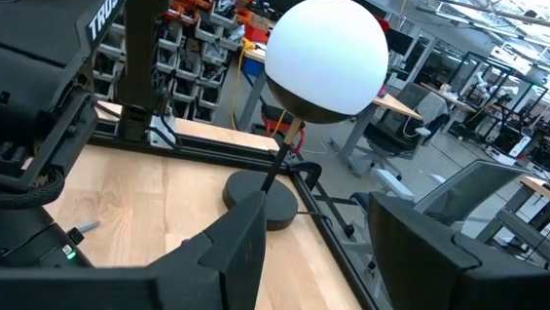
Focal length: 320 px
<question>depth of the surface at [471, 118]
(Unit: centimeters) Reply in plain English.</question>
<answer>Along the camera's viewing axis, the surface at [471, 118] is 509.3 centimeters out.</answer>
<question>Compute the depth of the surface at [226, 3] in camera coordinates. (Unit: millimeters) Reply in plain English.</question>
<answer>Seen from the camera, the surface at [226, 3] lies at a depth of 1993 millimeters.</answer>
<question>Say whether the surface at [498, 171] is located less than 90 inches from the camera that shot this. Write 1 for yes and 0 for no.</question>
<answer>1</answer>
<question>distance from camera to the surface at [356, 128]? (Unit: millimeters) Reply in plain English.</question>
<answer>Along the camera's viewing axis, the surface at [356, 128] is 3240 millimeters out.</answer>
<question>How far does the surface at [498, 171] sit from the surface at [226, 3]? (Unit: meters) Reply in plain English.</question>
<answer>The actual distance between the surface at [226, 3] and the surface at [498, 171] is close to 1.784 meters.</answer>
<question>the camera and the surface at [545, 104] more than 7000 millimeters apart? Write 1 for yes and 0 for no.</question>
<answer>0</answer>
